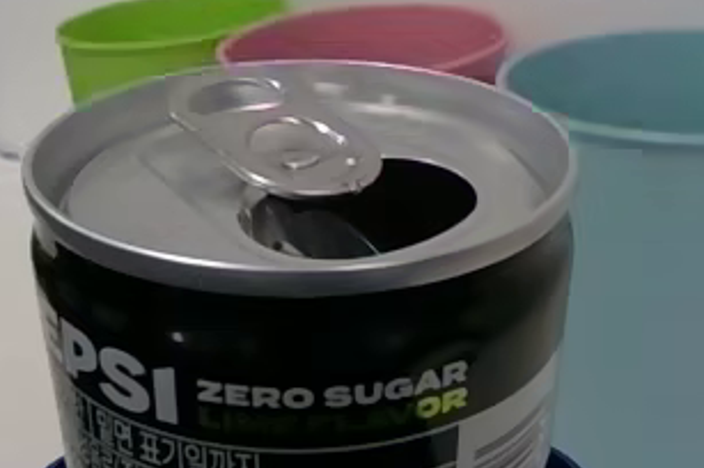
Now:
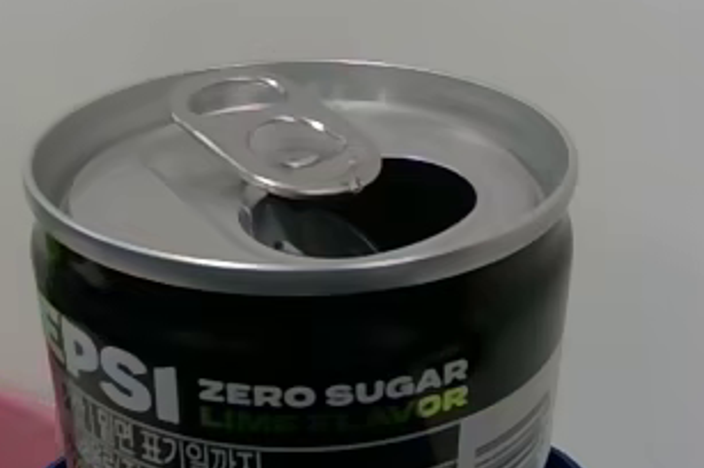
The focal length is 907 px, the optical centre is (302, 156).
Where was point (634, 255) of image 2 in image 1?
out of view
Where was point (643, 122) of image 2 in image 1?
out of view
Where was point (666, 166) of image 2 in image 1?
out of view
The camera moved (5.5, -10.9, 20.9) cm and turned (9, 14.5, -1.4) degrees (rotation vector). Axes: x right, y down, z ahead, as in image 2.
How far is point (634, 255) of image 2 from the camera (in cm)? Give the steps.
Same point in image 1: out of view, so can't triangulate
Estimated depth ≈ 25.3 cm
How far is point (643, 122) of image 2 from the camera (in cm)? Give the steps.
Same point in image 1: out of view, so can't triangulate
Estimated depth ≈ 24.4 cm
